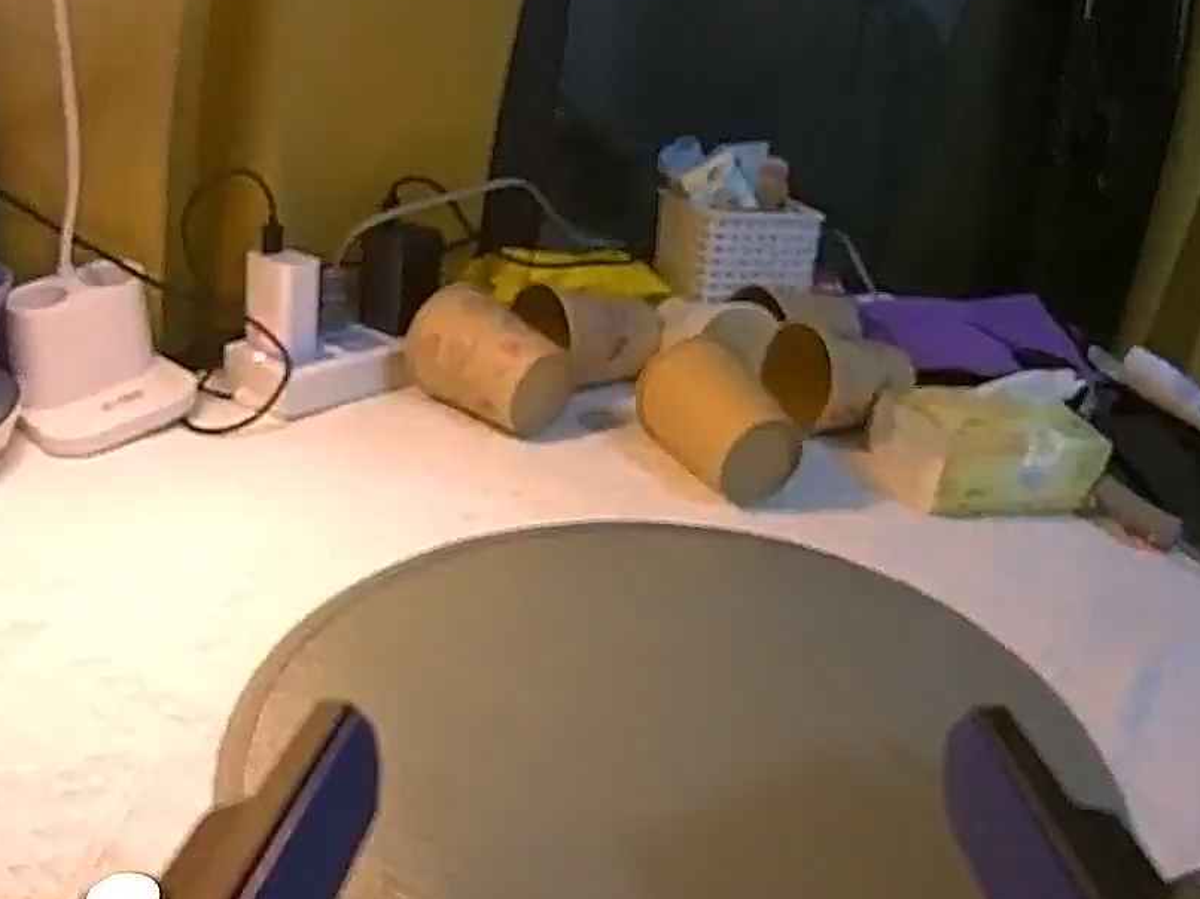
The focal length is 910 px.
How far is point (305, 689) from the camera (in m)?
0.29
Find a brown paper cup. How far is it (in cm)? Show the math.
Pixel: (704, 407)
Edge pixels: (654, 357), (780, 484)
Size in the image = √((780 − 654)² + (484 − 357)²) = 179 px
True size ≈ 9.7 cm
Depth = focal length × true size ÷ size in the image = 910 × 9.7 ÷ 179 = 49.3 cm
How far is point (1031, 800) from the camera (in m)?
0.09
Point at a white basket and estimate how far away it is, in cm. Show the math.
Pixel: (713, 252)
Edge pixels: (656, 245), (818, 256)
Size in the image = √((818 − 656)² + (256 − 245)²) = 162 px
True size ≈ 12.0 cm
Depth = focal length × true size ÷ size in the image = 910 × 12.0 ÷ 162 = 67.4 cm
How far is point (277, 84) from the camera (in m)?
0.47
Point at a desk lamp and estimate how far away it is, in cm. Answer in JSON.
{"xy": [84, 359], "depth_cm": 43.0}
